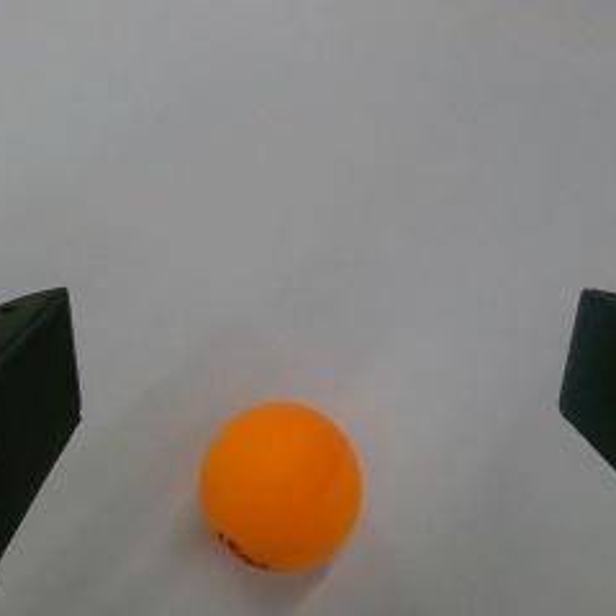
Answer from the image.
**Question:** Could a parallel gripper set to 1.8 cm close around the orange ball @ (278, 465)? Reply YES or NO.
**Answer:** NO

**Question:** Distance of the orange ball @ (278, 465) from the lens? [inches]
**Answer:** Approx. 4.9 in

